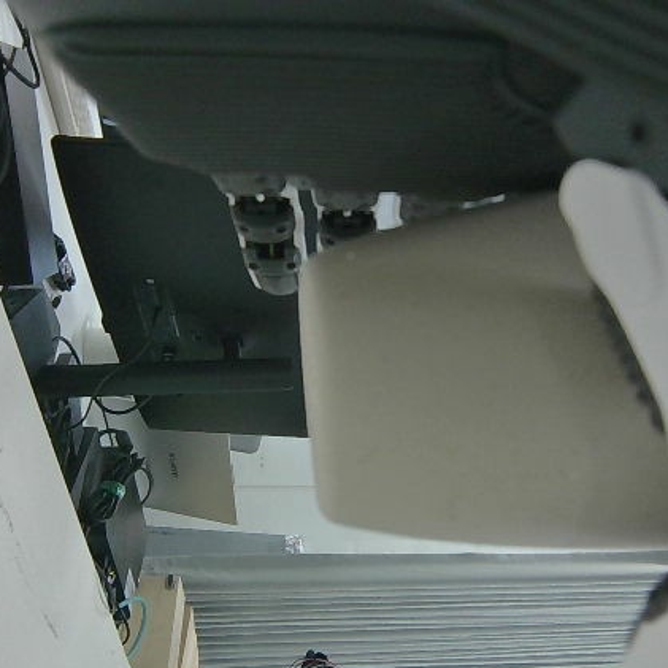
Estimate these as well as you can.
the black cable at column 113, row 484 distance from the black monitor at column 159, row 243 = 429 millimeters
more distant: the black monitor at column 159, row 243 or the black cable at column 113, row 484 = the black cable
